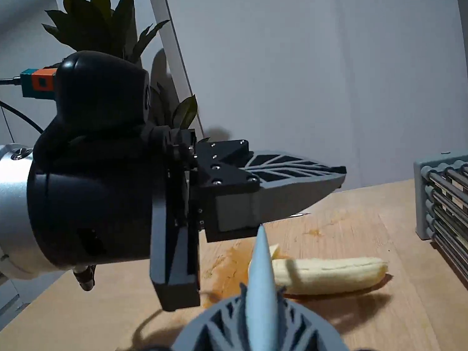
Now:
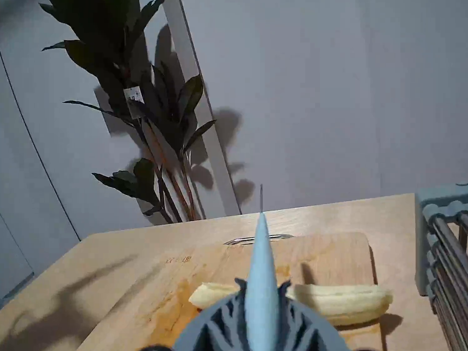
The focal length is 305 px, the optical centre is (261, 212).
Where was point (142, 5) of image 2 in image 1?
[140, 30]
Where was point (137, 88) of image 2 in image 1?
hidden
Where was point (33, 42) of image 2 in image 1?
[22, 62]
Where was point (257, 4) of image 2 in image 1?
[245, 31]
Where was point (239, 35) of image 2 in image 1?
[229, 60]
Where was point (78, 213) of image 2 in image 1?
hidden
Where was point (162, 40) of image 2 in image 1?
[158, 63]
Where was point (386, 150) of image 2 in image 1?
[367, 163]
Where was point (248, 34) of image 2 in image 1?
[237, 58]
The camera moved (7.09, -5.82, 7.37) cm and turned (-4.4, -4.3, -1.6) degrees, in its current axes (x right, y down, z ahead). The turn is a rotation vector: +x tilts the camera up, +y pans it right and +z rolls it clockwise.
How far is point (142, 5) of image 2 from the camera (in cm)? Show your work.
Match in image 1: (140, 30)
Lens distortion: too large to triangulate
Estimated depth ≈ 119.6 cm
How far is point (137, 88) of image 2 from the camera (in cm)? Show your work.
Match in image 1: hidden, so can't triangulate
Estimated depth ≈ 122.9 cm
